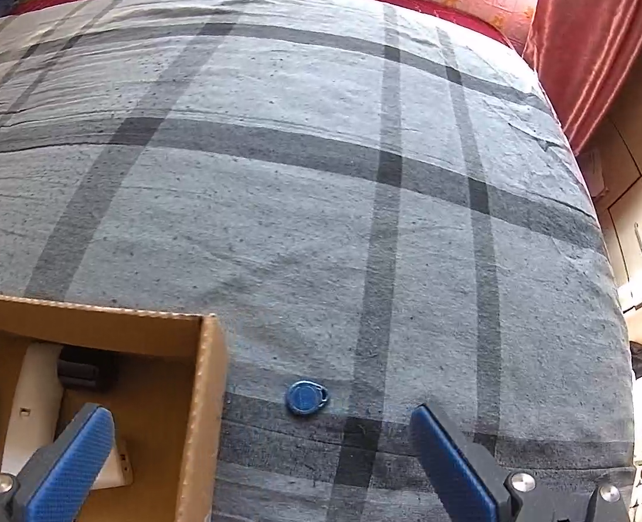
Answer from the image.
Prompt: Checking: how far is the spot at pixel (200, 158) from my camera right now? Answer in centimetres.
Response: 38 centimetres or so.

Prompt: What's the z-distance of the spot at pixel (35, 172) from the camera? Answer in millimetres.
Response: 343 millimetres, roughly.

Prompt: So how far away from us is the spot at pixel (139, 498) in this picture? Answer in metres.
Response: I'd say 0.20 metres.

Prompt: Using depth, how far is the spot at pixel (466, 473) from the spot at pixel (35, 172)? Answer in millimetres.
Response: ~507 millimetres

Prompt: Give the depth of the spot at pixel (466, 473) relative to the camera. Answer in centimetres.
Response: Around 7 centimetres.

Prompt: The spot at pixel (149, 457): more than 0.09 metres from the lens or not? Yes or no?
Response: Yes

